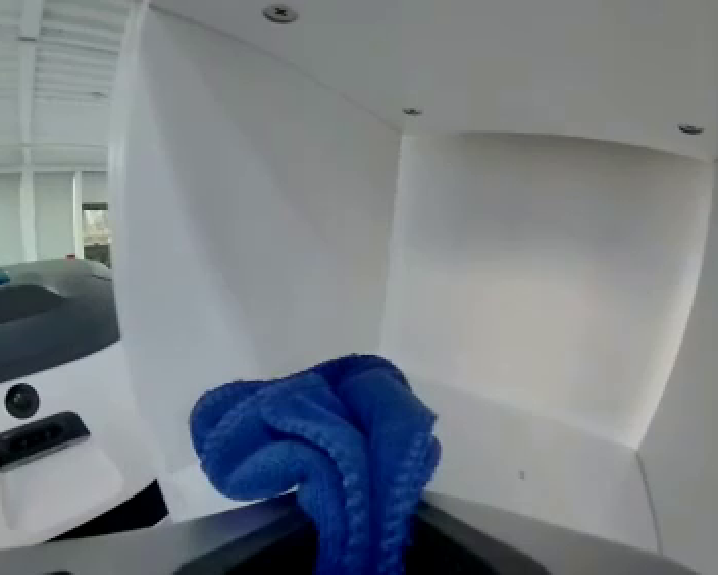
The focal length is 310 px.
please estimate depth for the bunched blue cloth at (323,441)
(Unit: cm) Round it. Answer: ~8 cm
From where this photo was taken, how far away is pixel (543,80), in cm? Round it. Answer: ~14 cm
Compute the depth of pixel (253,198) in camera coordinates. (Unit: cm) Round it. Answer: ~17 cm
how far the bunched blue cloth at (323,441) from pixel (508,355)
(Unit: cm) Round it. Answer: ~22 cm
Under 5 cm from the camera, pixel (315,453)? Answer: no
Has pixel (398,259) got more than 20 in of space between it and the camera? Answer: no
